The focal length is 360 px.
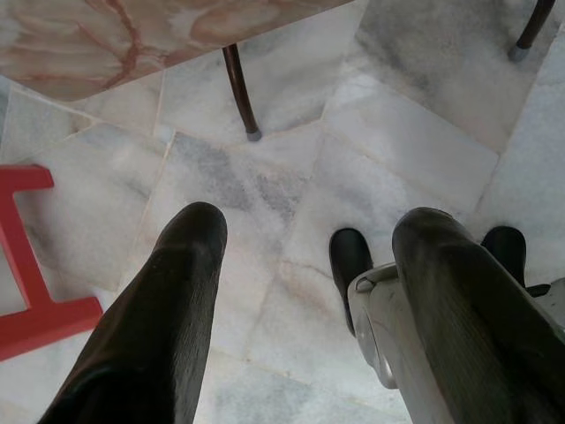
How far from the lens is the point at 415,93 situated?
24.60 inches

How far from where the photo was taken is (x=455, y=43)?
61.8cm

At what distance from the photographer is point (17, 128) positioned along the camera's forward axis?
70.1cm

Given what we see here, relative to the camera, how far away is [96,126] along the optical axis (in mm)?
682

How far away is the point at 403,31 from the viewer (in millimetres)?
626

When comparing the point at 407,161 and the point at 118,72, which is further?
the point at 407,161

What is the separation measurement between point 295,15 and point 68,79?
0.262m

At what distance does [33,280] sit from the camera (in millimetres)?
584

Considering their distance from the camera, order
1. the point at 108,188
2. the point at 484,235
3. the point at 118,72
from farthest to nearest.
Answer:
the point at 108,188 → the point at 484,235 → the point at 118,72

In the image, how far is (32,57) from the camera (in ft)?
1.134

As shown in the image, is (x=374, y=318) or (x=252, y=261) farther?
(x=252, y=261)

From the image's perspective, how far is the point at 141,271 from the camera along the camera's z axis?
0.227 feet

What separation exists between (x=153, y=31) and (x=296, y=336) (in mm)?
524

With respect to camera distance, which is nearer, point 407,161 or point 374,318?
point 374,318

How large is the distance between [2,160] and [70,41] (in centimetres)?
51.6

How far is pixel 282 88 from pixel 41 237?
550 mm

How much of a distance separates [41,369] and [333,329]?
0.574 metres

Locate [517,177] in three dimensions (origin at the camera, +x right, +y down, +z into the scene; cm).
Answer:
(40.1, -6.1, 60.7)

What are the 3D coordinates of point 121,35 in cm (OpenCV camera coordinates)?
(-16.1, -17.5, 35.0)

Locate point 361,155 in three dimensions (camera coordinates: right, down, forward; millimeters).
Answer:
(137, -102, 633)

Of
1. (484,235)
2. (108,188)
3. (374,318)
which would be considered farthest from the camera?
(108,188)

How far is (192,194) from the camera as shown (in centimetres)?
66.4

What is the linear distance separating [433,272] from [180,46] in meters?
0.399
